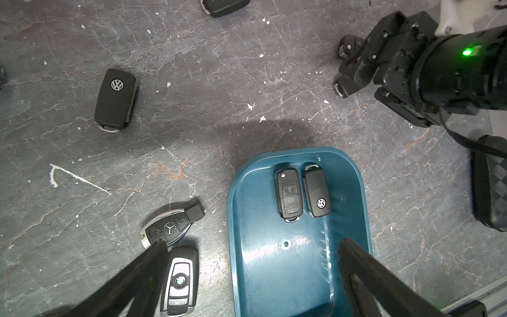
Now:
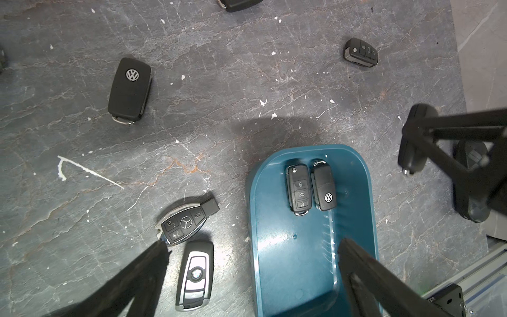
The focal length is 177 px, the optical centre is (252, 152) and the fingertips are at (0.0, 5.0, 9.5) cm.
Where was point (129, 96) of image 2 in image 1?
[114, 105]
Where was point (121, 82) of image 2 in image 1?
[106, 92]
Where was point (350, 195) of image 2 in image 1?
[346, 201]
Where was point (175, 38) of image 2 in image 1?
[161, 47]
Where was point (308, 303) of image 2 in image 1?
[302, 315]
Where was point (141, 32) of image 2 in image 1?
[127, 44]
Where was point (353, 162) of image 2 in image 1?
[347, 165]
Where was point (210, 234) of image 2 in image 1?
[197, 241]
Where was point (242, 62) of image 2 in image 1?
[228, 66]
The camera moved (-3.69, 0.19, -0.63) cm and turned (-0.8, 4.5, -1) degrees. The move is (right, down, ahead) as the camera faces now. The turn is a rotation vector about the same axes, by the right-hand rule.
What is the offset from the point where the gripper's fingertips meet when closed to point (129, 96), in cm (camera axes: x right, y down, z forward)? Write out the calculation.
In image 1: (114, 105)
Lens distortion: small
Corrected for the turn = (114, 105) rotated by (0.8, -4.5, 1) degrees = (90, 96)
Disparity in x = 90 − 129 = -39 px
Pixels from centre = 90 − 252 = -162 px
Depth = (focal length × move right − pixels from centre × move ahead) ÷ disparity = (177 × (-3.69) − (-162) × (-0.63)) ÷ (-39) = (-653.13 − 102.06) ÷ (-39) = -755.19 ÷ (-39) = 19.4 cm
Right of the camera ≈ -13.5 cm
Down from the camera ≈ -5.7 cm
Offset = (right, down, depth) − fingertips = (-13.5, -5.7, 19.4) − (0.0, 5.0, 9.5) = (-13.5, -10.7, 9.9) cm
Is that point where the fingertips would close? no
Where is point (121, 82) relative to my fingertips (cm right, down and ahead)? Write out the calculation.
In image 1: (106, 92)
Lens distortion: small
Corrected for the turn = (106, 92) rotated by (0.8, -4.5, 1) degrees = (81, 82)
Disparity in x = 81 − 121 = -40 px
Pixels from centre = 81 − 252 = -171 px
Depth = (focal length × move right − pixels from centre × move ahead) ÷ disparity = (177 × (-3.69) − (-171) × (-0.63)) ÷ (-40) = (-653.13 − 107.73) ÷ (-40) = -760.86 ÷ (-40) = 19.0 cm
Right of the camera ≈ -14.1 cm
Down from the camera ≈ -6.9 cm
Offset = (right, down, depth) − fingertips = (-14.1, -6.9, 19.0) − (0.0, 5.0, 9.5) = (-14.1, -11.9, 9.5) cm
Is that point where the fingertips would close? no
